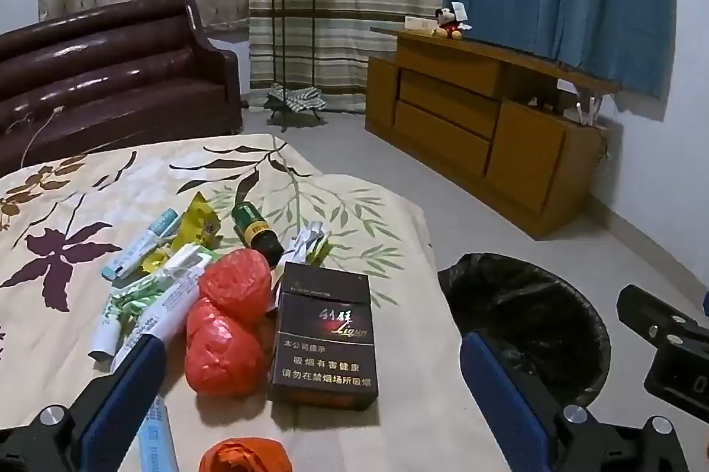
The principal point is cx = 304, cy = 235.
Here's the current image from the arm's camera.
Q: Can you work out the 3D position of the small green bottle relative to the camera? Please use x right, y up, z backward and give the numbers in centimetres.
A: (-4.5, 0.8, -29.3)
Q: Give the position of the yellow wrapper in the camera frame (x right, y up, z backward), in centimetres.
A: (-9.2, 1.1, -29.1)
